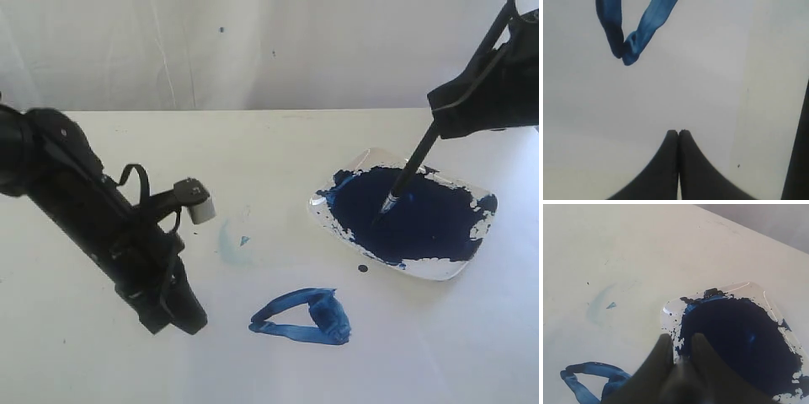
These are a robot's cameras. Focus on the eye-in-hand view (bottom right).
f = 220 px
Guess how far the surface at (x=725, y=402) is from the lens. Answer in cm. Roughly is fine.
Looks like 6 cm.

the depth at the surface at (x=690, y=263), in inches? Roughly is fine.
21 in or so.

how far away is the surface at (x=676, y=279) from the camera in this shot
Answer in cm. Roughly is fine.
Its depth is about 51 cm.

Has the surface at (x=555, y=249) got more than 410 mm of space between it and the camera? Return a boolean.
True

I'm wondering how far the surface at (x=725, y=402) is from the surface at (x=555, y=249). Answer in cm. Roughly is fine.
58 cm

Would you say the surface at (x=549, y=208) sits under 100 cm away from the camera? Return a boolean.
True

